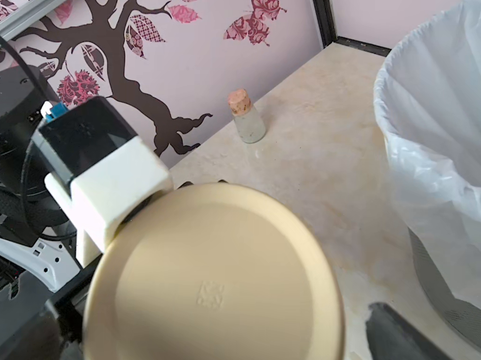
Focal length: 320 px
fingertips to the lid seen at <213, 325>: 2 millimetres.
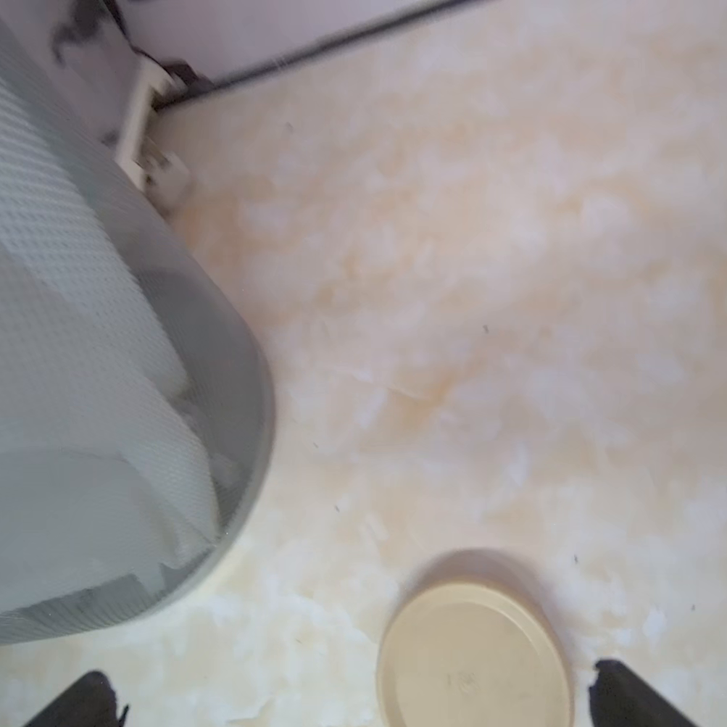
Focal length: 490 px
fingertips to the beige lid: 139 millimetres.
